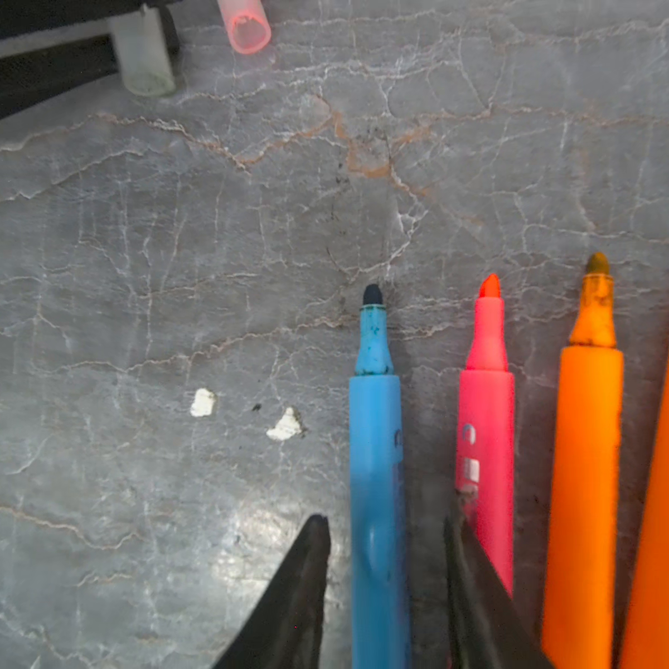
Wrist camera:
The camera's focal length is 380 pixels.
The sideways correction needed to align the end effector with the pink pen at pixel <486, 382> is three centimetres to the right.
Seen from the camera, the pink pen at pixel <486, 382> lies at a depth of ten centimetres.
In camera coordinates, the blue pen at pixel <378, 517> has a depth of ten centimetres.
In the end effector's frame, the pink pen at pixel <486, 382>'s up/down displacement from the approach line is three centimetres up.
